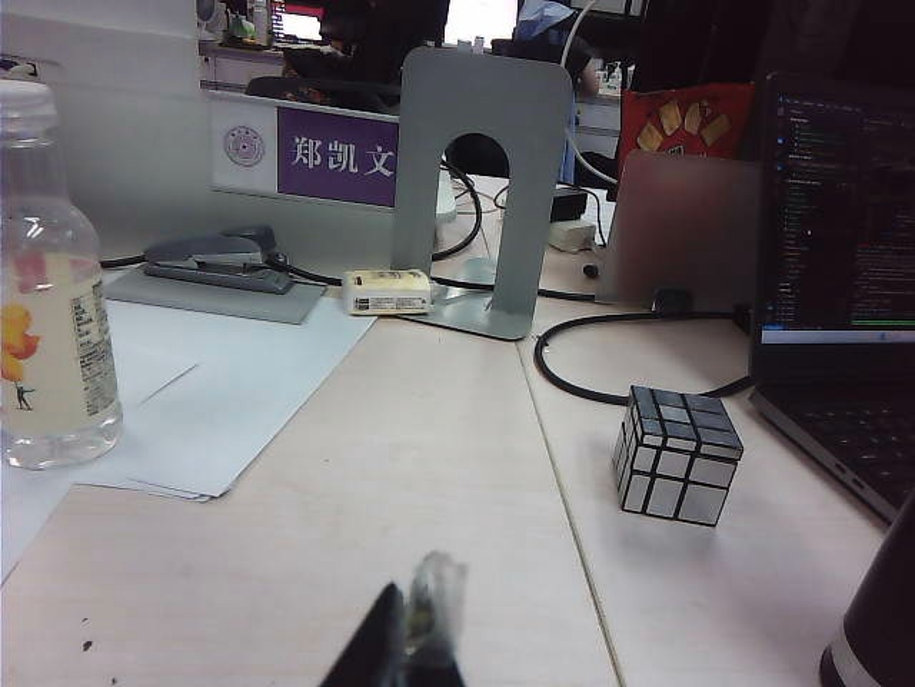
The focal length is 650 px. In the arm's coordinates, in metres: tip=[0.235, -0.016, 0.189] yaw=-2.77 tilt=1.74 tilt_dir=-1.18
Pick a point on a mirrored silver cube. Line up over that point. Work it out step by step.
Mirrored silver cube: at (676, 454)
Spot straight below the gripper: below the picture
Gap right in the picture: about 0.137 m
Gap up in the picture: about 0.252 m
Picture right, in the arm's axes = (cos(yaw), sin(yaw)) = (cos(-2.77), sin(-2.77)) = (-0.932, -0.363)
Picture up, in the arm's axes = (-sin(yaw), cos(yaw)) = (0.363, -0.932)
Move = gap right * picture right + gap up * picture up = 0.137 * (-0.932, -0.363) + 0.252 * (0.363, -0.932) = (-0.036, -0.285) m
Goal = tip + move = (0.235, -0.016) + (-0.036, -0.285) = (0.199, -0.301) m
Distance to move = sqrt((-0.036)^2 + (-0.285)^2) = 0.287 m
Lined up before moving (within 0.02 m)? 0.287 >= 0.02, so no
